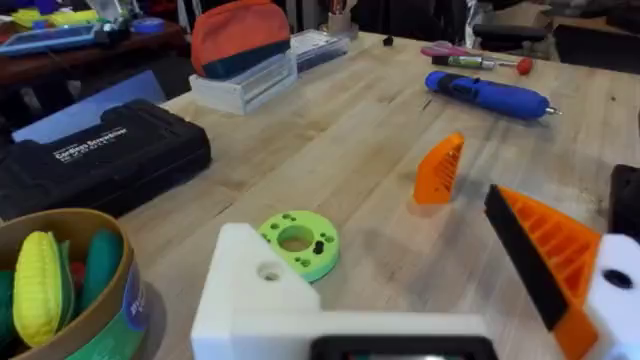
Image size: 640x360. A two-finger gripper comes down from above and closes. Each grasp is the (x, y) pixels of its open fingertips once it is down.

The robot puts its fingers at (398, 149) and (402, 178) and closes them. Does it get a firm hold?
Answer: No

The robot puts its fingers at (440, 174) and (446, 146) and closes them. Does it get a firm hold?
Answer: Yes

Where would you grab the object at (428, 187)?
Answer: [[408, 158], [478, 162]]

